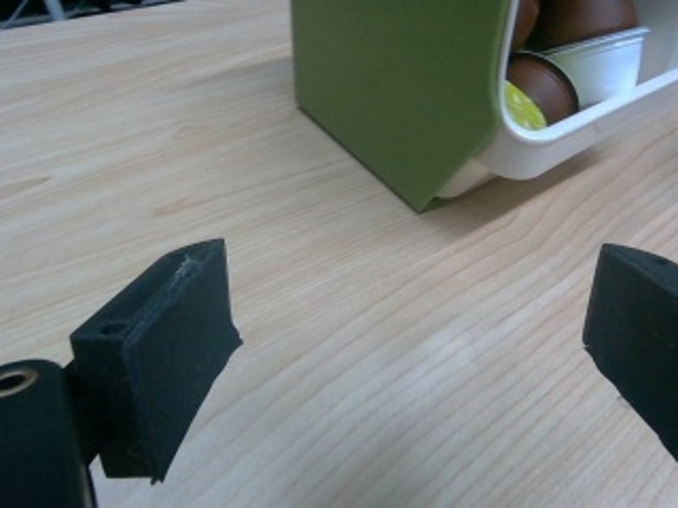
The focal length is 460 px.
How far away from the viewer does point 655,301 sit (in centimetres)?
7.0

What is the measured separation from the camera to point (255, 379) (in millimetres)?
164

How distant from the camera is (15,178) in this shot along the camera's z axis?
0.23 m

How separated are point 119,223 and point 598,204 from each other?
0.24 metres

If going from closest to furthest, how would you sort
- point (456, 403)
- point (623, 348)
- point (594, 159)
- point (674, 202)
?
point (623, 348) → point (456, 403) → point (674, 202) → point (594, 159)

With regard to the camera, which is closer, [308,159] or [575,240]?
[575,240]

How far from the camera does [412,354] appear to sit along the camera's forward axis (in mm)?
172

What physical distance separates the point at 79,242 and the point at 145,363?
163 millimetres

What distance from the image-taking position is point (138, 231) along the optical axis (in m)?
0.21

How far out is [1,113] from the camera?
27.2 centimetres

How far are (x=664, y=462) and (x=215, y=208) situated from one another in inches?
8.08

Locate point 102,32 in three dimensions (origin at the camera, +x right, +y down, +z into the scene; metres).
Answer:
(-0.175, -0.165, 0.349)

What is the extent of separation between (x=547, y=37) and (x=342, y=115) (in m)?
0.11

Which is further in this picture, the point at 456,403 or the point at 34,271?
the point at 34,271

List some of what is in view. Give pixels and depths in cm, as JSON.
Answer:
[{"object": "glossy white plastic tray", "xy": [596, 113], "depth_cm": 17.6}]

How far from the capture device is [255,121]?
0.27 metres

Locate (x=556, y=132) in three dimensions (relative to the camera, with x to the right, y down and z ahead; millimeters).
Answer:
(80, -45, 164)

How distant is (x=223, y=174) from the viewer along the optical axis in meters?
0.24
